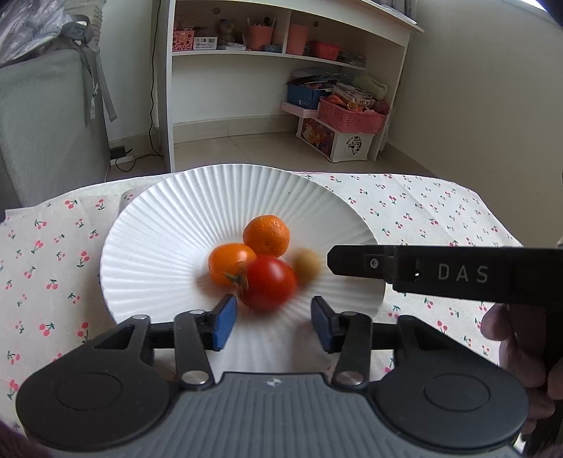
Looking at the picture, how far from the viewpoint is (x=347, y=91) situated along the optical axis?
3.128 feet

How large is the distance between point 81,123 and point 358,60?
3.897 feet

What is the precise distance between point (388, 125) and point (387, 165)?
0.662 ft

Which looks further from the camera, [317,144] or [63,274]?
[317,144]

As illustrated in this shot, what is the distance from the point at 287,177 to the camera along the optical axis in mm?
256

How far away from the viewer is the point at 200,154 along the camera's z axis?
3.435 ft

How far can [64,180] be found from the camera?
0.370 meters

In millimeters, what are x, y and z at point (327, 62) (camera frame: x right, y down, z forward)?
(238, -792, 949)

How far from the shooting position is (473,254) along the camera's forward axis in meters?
0.066

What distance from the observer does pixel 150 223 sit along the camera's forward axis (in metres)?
0.198

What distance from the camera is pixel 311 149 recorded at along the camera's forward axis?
1.217 metres

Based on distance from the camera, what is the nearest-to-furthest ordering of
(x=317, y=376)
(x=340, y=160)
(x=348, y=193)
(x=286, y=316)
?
(x=317, y=376) → (x=286, y=316) → (x=348, y=193) → (x=340, y=160)

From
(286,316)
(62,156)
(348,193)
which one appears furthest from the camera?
(62,156)

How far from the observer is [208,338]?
0.322ft

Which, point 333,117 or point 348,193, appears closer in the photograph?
point 348,193

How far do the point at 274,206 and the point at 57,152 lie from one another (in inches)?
16.33

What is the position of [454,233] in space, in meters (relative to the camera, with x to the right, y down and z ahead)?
(0.253, -0.011, 0.304)

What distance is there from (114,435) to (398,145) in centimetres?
137.1

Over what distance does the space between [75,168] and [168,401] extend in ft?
1.939

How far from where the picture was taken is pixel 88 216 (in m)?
0.234

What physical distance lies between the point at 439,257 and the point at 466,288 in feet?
0.048

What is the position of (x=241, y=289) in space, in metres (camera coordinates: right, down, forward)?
(-0.019, 0.029, 0.153)

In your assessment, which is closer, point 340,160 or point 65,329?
point 65,329
